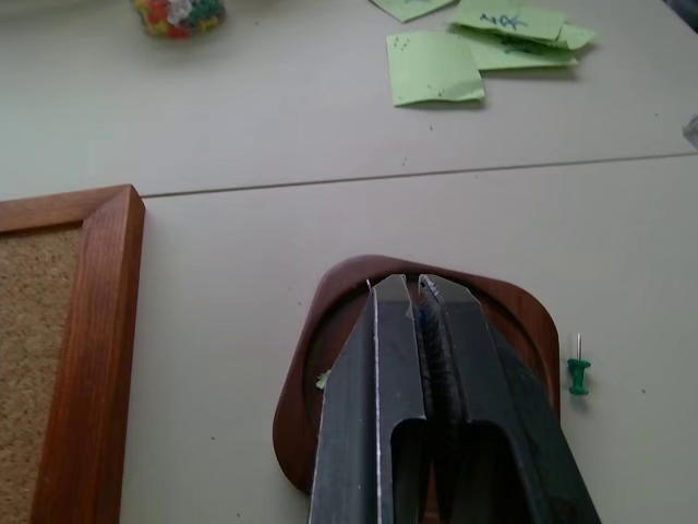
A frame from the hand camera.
Can you tell how much farther the camera is from the spot at pixel (158,45) than from the spot at pixel (584,419) in centimeters? Number only.
12.7

How far do you reckon the tray seen at (514,318) is from the spot at pixel (158,45) in centimeters? Number only.
27.2

When you look at this picture and think about how far things are from the camera, which would you say is nearer, the spot at pixel (37,226) or the spot at pixel (228,419)?
spot at pixel (228,419)

What is the distance between the camera and the tray seen at (514,318) in centimeters? Number only.
16.0

Judging from the image, how far is the spot at pixel (20,420) from the spot at pixel (269,459) in centimeters? Number only.
8.3

Find the depth of the spot at pixel (20,420). In centimeters, please. Number only.
14.0

